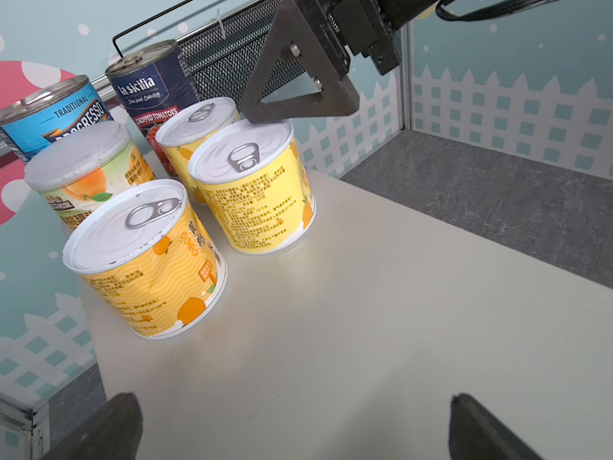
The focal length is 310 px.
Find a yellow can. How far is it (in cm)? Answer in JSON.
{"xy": [246, 167], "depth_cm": 19.0}
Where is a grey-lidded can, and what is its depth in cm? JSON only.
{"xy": [60, 109], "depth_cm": 24.9}
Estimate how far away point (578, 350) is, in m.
0.128
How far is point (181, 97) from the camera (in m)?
0.306
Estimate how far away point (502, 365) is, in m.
0.132
